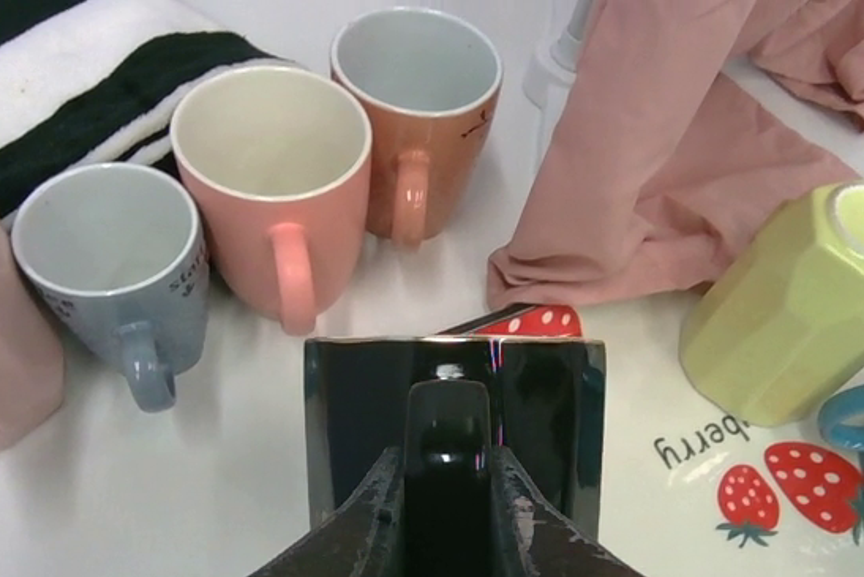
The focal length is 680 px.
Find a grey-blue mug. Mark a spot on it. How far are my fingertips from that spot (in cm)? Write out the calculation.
Where the fingertips would meet: pixel (448, 464), depth ~ 14.9 cm
Grey-blue mug: pixel (105, 234), depth ~ 28.9 cm
Forward = object depth - fingertip depth = 28.9 - 14.9 = 14.0 cm
Right of the fingertips ~ -14.8 cm
Down from the fingertips ~ -8.0 cm
Total distance = sqrt(forward**2 + right**2 + down**2) = sqrt(14.0**2 + (-14.8)**2 + (-8.0)**2) = 21.9 cm
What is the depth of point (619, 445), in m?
0.343
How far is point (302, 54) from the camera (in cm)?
46.5
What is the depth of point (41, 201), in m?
0.270
